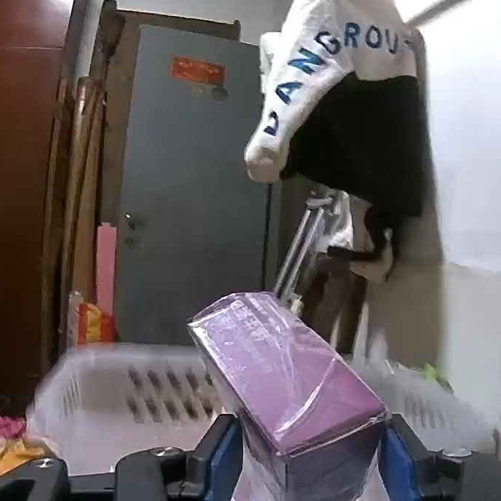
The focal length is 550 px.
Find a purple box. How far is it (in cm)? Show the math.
Position in the image: (306, 410)
Edge pixels: (243, 423), (350, 370)
Size in pixels = √((350 - 243)² + (423 - 370)²) = 119 px
Actual size ≈ 3.2 cm
Distance = focal length · actual size / size in pixels = 550 · 3.2 / 119 = 14.8 cm
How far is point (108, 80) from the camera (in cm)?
253.4
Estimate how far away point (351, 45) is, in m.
1.292
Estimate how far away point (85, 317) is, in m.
2.343
